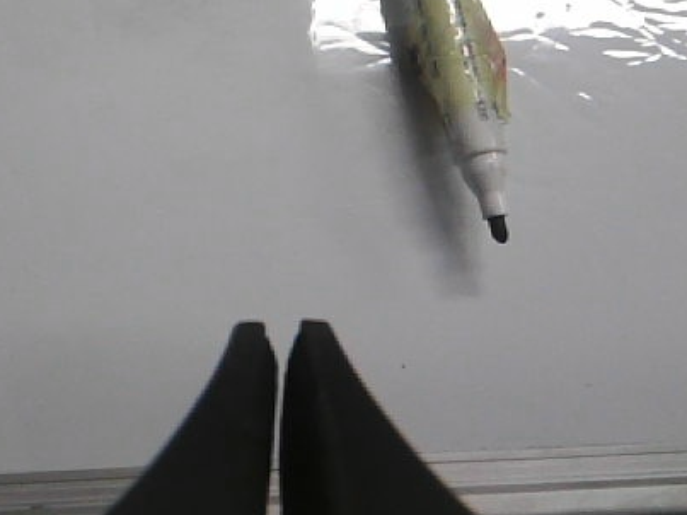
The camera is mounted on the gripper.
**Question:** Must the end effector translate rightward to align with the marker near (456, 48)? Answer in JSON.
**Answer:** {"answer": true}

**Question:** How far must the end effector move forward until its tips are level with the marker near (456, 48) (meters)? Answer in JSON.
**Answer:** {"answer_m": 0.145}

